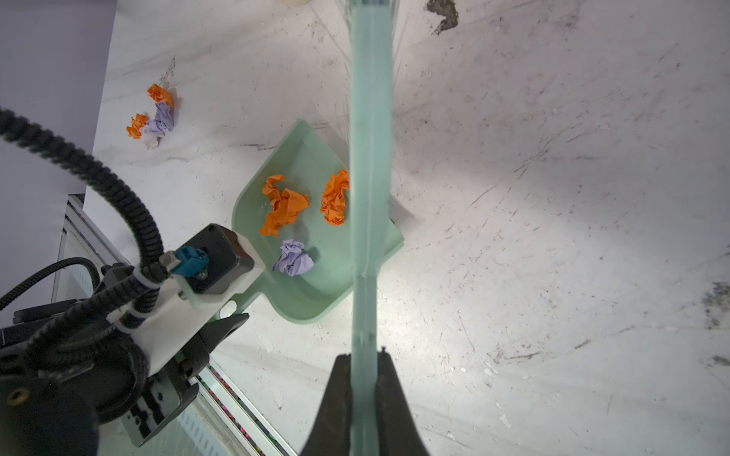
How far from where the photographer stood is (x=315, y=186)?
0.259m

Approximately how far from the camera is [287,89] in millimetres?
275

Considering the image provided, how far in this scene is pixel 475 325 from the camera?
0.206 m

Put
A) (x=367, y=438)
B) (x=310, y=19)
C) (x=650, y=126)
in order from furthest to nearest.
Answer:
(x=310, y=19), (x=650, y=126), (x=367, y=438)

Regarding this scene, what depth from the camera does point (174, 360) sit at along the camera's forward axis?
6.78 inches

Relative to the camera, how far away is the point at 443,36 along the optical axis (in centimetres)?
20.8

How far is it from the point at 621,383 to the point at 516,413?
0.071 metres

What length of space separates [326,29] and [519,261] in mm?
262

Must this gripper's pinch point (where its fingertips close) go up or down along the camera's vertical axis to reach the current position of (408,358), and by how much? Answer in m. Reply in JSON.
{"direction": "down", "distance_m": 0.066}

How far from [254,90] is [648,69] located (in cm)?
33.3

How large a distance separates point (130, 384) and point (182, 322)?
0.045 m

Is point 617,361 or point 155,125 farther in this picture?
point 155,125

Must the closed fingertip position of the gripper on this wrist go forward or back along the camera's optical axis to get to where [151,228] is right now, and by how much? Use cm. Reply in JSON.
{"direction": "forward", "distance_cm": 3.2}

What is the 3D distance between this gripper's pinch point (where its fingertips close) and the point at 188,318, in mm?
126

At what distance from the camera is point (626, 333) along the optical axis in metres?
0.169

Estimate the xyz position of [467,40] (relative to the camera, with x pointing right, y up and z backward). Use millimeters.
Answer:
(84, 132, -201)

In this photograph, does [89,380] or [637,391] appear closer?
[89,380]

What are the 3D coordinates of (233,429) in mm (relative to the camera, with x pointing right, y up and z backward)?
(-166, -256, -336)

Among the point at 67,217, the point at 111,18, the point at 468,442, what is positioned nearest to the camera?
the point at 468,442

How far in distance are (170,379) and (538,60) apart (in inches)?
12.66

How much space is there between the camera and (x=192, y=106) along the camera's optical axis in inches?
13.43

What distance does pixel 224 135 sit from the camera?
31.7cm

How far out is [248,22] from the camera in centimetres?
29.4

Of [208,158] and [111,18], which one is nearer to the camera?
[208,158]

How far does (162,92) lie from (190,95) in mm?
44

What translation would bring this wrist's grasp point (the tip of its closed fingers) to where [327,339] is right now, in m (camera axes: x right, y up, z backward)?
(-0.032, -0.064, -0.171)

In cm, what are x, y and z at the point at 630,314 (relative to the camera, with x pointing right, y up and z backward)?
(17.7, -5.7, -16.7)
